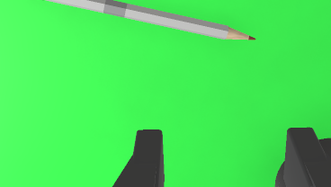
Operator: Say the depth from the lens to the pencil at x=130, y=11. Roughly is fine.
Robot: 25 cm
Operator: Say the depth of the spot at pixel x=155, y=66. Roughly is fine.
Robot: 27 cm
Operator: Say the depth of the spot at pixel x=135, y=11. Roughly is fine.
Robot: 25 cm
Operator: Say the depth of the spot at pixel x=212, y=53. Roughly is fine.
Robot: 27 cm
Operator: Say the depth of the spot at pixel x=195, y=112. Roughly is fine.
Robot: 29 cm
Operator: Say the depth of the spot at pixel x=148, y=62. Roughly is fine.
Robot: 27 cm
